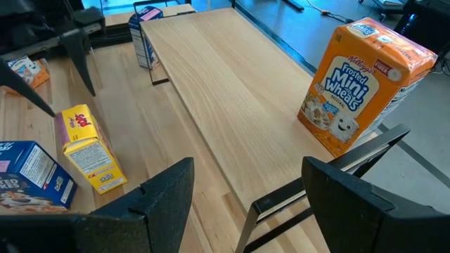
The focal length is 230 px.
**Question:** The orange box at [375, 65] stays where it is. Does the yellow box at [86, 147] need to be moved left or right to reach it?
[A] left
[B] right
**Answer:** B

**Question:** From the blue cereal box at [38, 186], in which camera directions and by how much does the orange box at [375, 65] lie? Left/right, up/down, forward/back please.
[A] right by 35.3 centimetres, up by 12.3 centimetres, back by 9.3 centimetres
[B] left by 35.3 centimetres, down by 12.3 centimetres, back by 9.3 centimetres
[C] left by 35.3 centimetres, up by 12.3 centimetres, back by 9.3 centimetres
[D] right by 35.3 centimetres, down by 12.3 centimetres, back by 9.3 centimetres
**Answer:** A

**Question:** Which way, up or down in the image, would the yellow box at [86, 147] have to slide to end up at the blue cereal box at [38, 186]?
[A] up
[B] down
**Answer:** B

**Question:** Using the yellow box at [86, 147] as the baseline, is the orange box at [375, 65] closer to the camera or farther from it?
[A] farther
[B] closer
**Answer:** B

